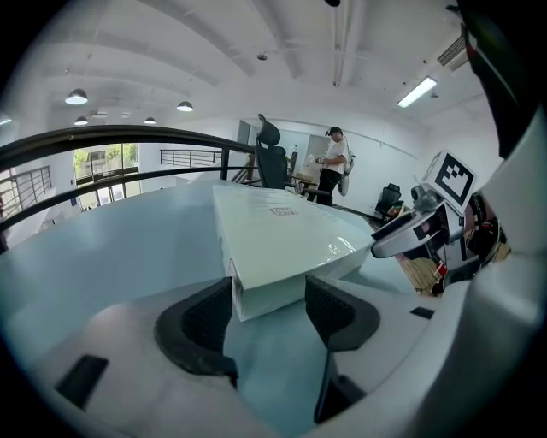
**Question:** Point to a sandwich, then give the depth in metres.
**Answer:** no sandwich in view

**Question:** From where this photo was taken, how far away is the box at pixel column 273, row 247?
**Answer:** roughly 0.12 m

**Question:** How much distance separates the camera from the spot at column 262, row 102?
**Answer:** roughly 3.22 m

